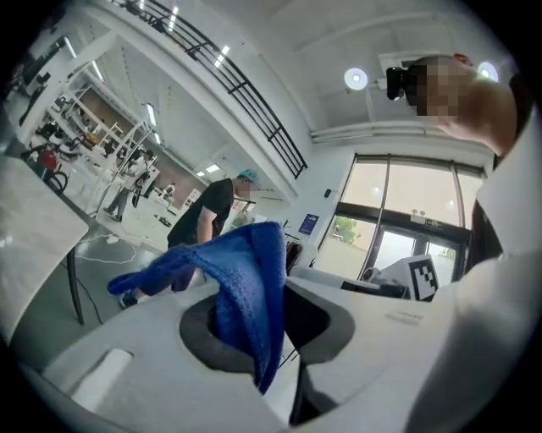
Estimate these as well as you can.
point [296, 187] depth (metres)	3.164
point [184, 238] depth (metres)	0.757
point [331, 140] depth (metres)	3.447
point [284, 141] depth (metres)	2.971
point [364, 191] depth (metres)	2.564
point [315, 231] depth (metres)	2.471
